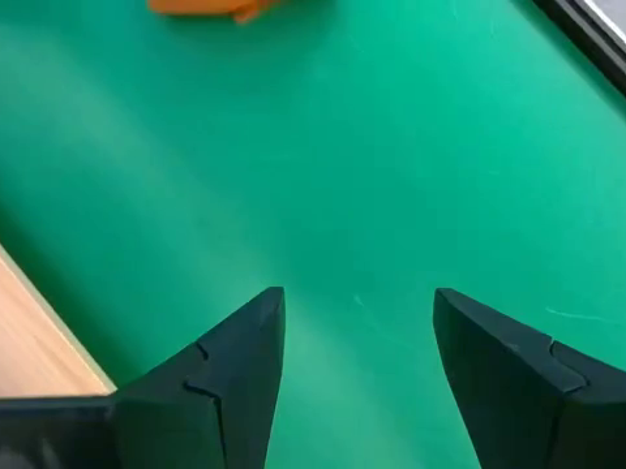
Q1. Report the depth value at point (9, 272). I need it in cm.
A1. 33.0 cm.

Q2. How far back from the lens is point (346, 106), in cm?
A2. 37.8 cm.

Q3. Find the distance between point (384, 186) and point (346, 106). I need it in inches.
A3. 3.2 in.

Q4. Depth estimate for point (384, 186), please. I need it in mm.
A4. 369 mm.

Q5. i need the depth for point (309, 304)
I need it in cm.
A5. 36.2 cm.

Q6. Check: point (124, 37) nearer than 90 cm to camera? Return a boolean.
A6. True

